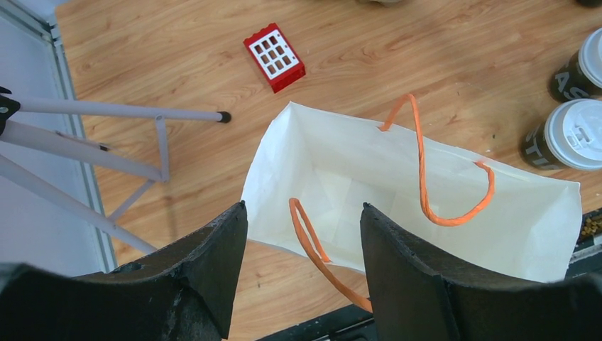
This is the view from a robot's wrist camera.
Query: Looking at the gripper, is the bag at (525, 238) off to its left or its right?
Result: Right.
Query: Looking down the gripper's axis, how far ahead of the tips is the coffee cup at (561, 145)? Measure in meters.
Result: 0.182 m.
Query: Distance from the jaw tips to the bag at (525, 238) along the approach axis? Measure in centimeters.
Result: 2.7 cm.
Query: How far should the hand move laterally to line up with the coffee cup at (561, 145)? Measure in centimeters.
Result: 31.4 cm right.
